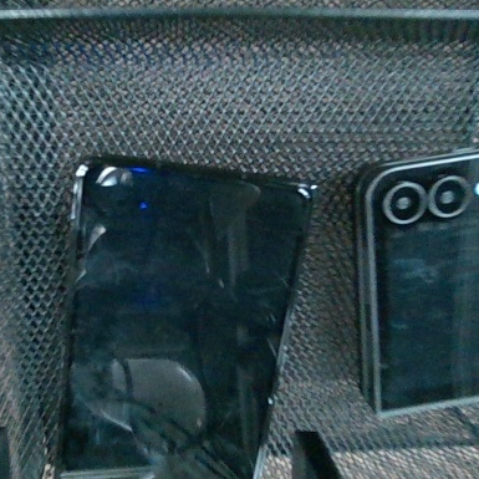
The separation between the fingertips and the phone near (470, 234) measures 12 centimetres.
